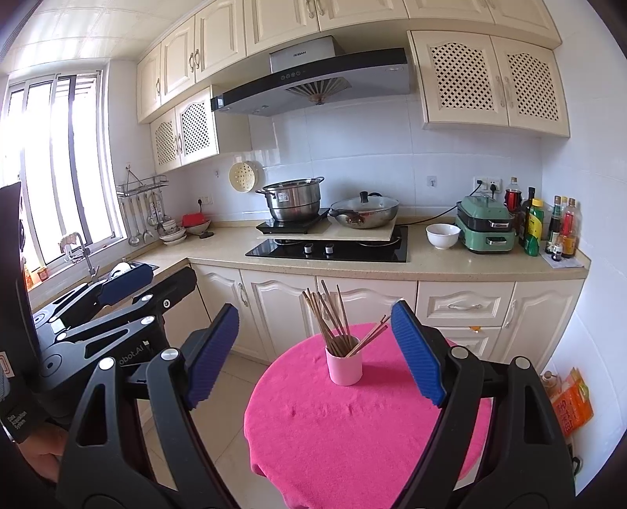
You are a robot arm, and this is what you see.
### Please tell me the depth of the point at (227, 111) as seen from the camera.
103.6 cm

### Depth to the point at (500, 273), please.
67.3 cm

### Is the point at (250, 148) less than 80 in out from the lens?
Yes

